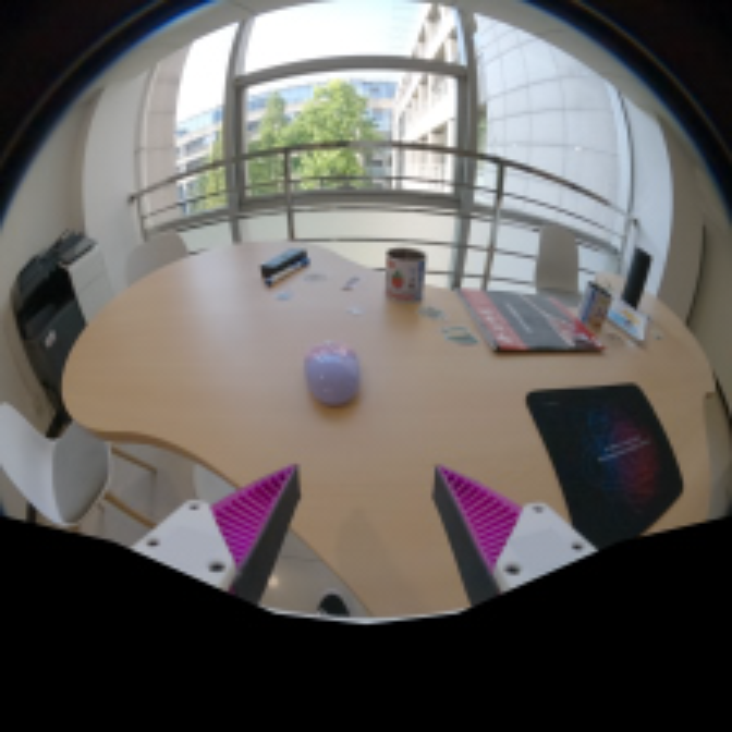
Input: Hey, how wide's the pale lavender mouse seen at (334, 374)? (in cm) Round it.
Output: 6 cm
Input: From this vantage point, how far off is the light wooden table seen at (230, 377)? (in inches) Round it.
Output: 14 in
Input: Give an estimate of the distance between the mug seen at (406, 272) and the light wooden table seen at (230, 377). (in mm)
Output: 328 mm
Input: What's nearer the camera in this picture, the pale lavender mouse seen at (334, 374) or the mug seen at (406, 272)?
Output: The pale lavender mouse
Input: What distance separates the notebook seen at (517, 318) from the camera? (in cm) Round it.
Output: 47 cm
